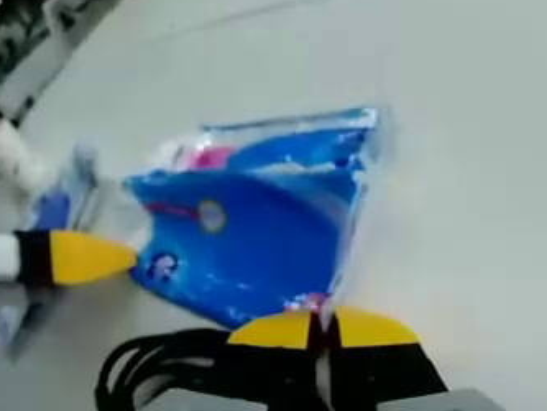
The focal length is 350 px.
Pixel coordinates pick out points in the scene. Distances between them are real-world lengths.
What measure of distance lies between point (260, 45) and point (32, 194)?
340 millimetres

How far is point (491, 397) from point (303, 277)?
86mm

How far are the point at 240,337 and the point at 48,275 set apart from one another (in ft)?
0.383

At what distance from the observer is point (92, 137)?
1.098 feet

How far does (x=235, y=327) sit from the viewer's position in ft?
0.486

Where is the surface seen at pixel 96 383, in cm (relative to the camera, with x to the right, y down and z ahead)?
(-10.9, 11.2, 17.2)

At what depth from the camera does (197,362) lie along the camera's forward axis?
0.146m

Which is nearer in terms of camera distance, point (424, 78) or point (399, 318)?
point (399, 318)

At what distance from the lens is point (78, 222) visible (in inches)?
9.43

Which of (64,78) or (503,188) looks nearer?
(503,188)

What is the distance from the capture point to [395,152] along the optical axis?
0.149m

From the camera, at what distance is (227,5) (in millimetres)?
333

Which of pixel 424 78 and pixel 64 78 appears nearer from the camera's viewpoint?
pixel 424 78

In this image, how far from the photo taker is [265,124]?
0.201m

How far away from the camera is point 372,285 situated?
0.128 meters

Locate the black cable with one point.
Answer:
(165, 369)

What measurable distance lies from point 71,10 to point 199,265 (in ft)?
16.636

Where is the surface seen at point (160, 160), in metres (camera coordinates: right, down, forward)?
(-0.081, -0.030, 0.237)
